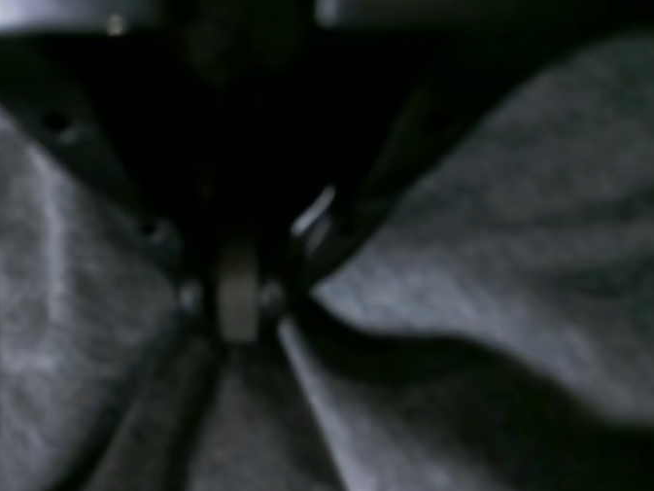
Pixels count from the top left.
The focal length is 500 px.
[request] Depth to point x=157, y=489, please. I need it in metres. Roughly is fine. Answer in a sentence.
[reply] The range from the camera to point x=157, y=489 is 0.12 metres.
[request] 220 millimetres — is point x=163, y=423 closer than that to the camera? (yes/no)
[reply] yes
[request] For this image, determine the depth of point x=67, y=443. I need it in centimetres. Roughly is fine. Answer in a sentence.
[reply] Point x=67, y=443 appears at a camera distance of 13 centimetres.
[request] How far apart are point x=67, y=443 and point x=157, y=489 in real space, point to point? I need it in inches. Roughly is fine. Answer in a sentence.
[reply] The Euclidean distance from point x=67, y=443 to point x=157, y=489 measures 1 inch.
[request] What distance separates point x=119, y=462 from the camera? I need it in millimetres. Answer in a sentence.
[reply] From where the picture was taken, point x=119, y=462 is about 120 millimetres away.
